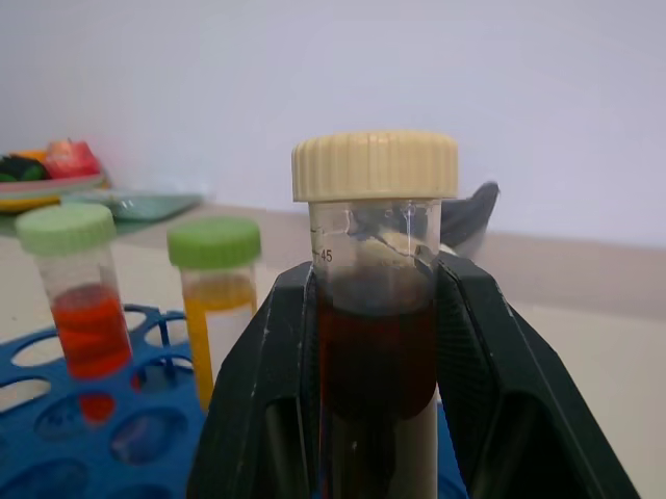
Prompt: Does a 0.7 inches opening suffice to grasp the green cap at column 209, row 243 across its width? Return a boolean.
Response: false

